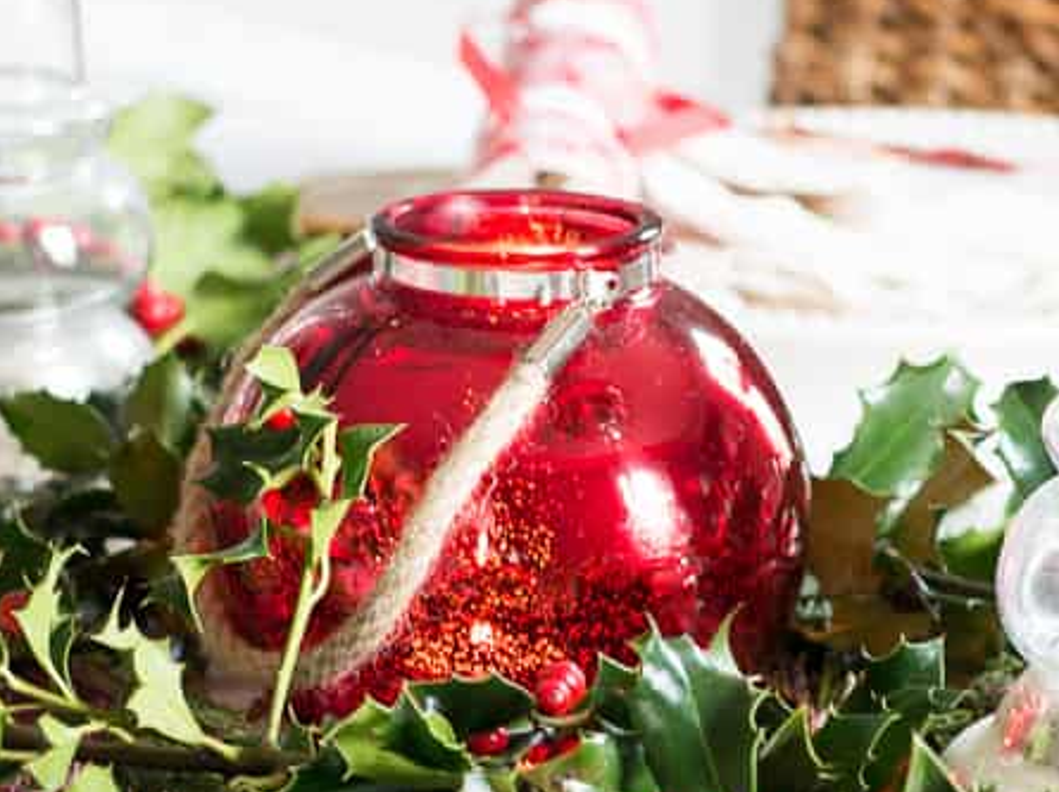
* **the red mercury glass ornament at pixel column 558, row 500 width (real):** 14.6 cm.
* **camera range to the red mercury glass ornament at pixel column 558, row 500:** 110.4 cm.
